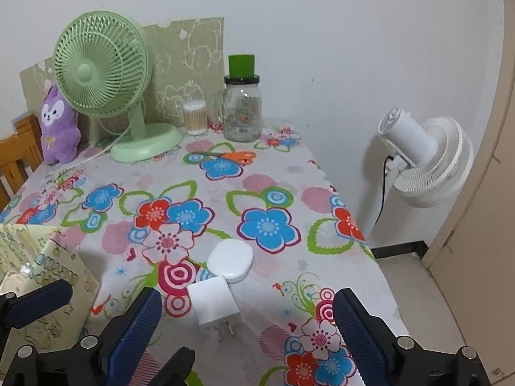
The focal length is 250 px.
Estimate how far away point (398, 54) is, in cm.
48.0
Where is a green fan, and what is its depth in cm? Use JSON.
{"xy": [102, 53], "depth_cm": 27.4}
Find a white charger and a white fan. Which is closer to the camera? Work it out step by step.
White charger: pixel (211, 298), depth ≈ 21.8 cm
White fan: pixel (430, 167), depth ≈ 48.7 cm
Compare the depths: 21.8 < 48.7
Closer: white charger
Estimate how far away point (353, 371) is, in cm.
18.1
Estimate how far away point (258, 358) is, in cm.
19.8
